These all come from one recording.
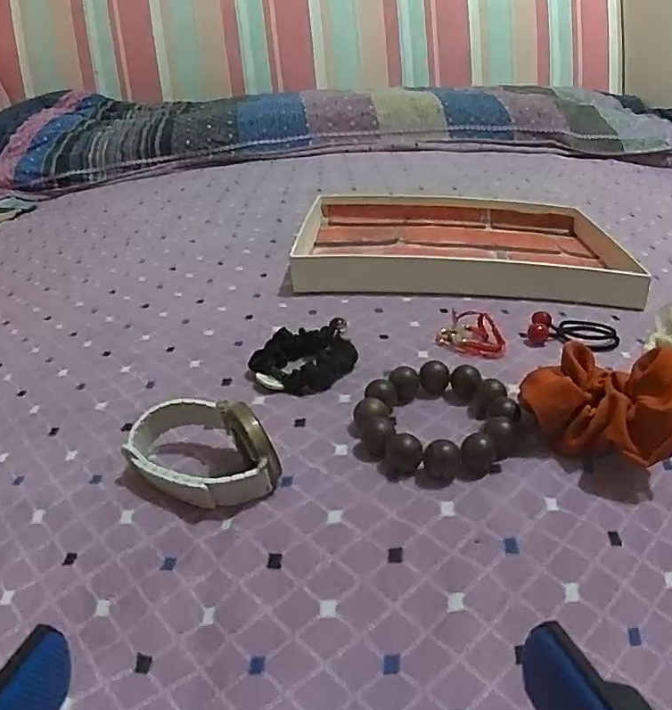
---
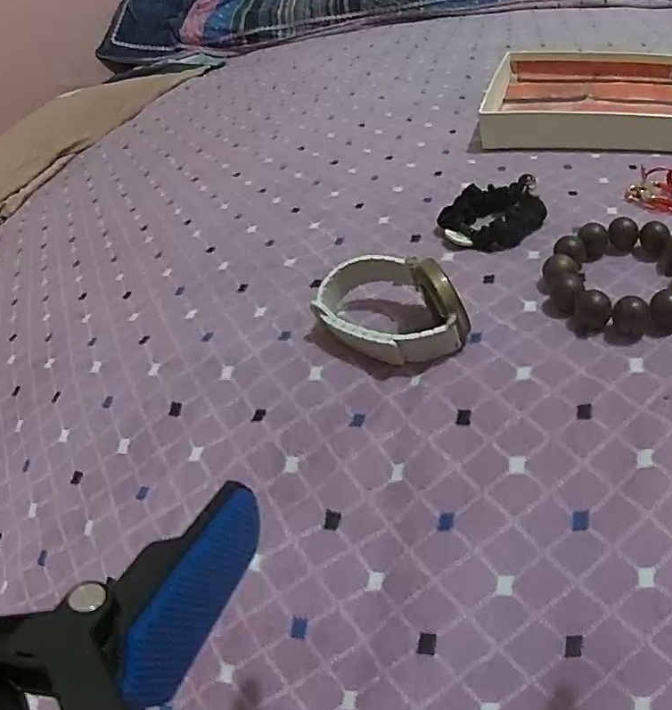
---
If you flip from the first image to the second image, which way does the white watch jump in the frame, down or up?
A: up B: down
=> A: up
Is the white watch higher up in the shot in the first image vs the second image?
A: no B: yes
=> A: no
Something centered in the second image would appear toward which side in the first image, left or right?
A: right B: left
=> B: left
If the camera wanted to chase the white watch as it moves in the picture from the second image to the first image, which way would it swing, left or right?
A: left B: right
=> A: left
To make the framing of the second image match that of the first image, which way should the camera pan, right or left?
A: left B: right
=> B: right
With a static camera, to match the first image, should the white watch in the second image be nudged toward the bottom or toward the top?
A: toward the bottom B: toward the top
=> A: toward the bottom
